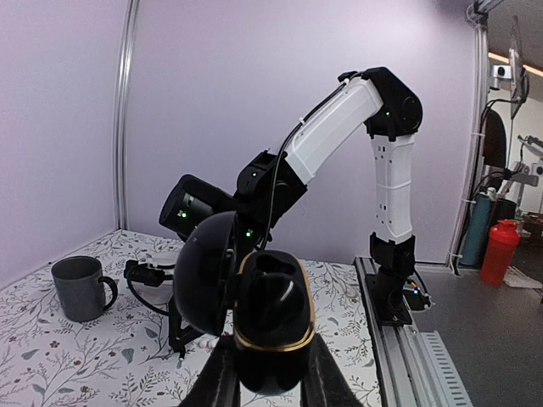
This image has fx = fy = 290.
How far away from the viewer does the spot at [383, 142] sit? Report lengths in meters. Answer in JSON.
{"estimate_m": 0.441}
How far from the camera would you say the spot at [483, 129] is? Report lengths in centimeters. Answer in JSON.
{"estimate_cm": 60.6}
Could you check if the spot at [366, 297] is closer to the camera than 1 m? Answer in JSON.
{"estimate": true}
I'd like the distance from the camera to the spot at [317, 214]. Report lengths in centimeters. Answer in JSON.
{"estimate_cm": 76.5}
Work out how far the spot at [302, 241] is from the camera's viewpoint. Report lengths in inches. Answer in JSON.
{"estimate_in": 30.9}
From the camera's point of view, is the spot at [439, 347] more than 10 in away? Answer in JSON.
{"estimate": true}
